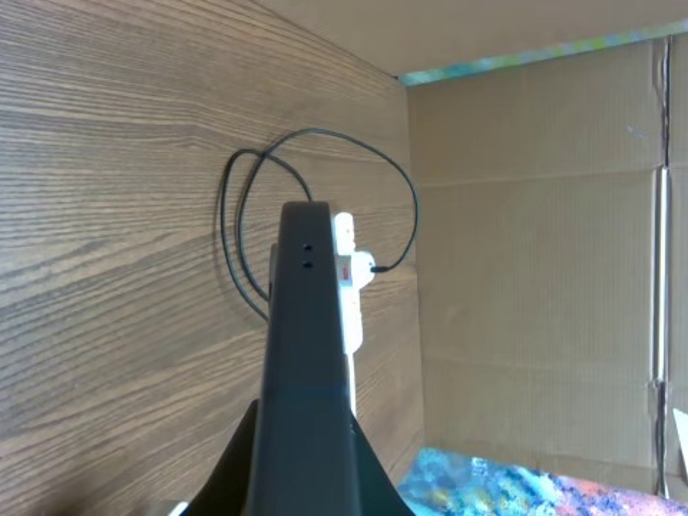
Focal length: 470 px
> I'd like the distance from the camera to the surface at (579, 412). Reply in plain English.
The distance from the camera to the surface at (579, 412) is 92.3 centimetres.
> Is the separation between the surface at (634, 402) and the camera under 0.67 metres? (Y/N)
N
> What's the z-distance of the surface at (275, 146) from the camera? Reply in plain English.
Seen from the camera, the surface at (275, 146) lies at a depth of 55.6 centimetres.
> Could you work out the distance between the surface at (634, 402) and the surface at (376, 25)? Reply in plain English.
distance from the surface at (634, 402) to the surface at (376, 25) is roughly 78.8 centimetres
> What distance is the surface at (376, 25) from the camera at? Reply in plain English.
The depth of the surface at (376, 25) is 65.4 centimetres.
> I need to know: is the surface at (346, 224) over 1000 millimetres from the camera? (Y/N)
N
